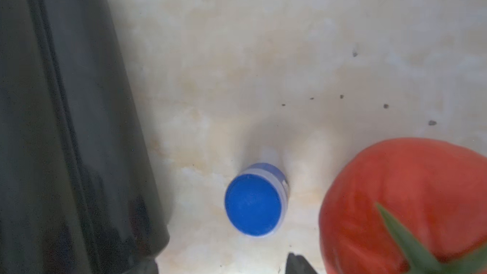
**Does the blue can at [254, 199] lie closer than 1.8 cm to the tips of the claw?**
no

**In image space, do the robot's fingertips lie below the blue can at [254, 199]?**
Yes.

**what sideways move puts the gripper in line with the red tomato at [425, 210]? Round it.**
Something like 7 cm right.

